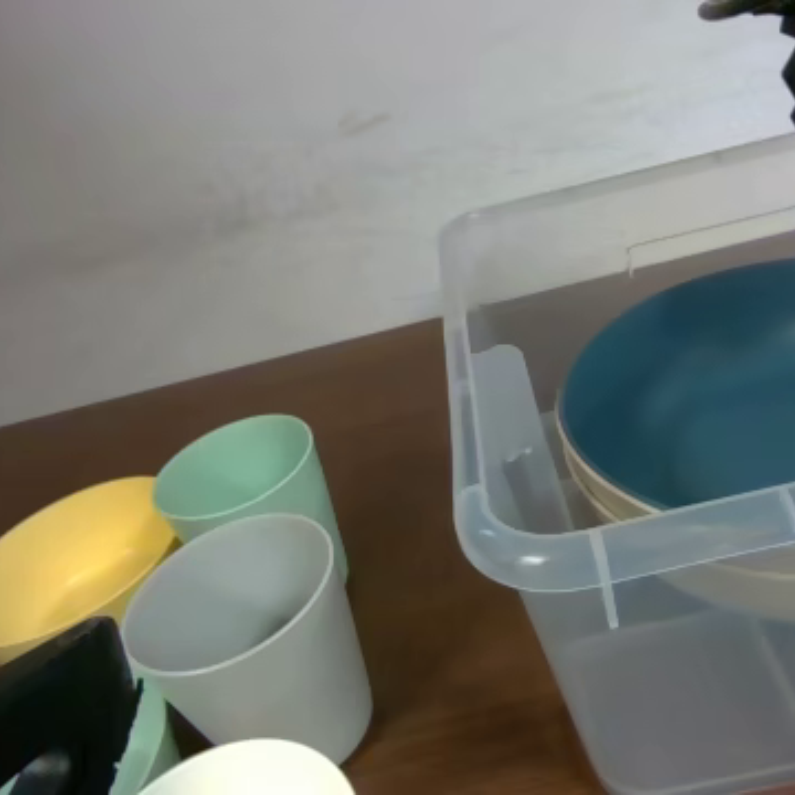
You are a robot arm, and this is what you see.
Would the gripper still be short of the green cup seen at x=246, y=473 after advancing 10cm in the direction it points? Yep
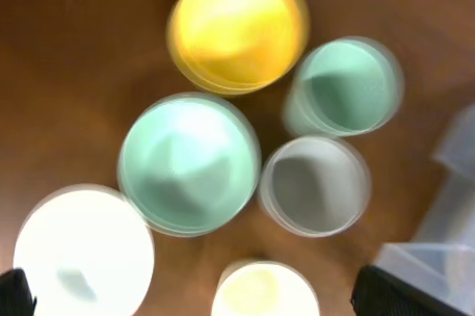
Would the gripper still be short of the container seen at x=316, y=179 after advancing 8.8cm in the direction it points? Yep
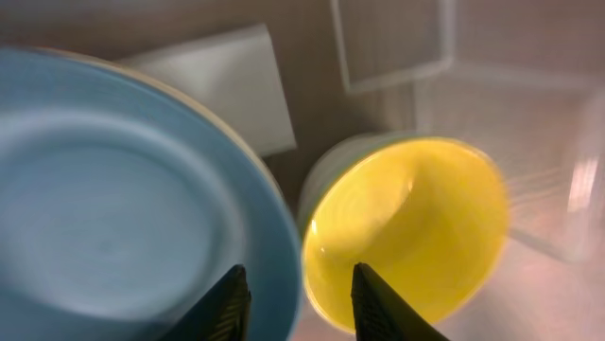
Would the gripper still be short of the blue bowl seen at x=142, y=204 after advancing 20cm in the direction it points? Nope
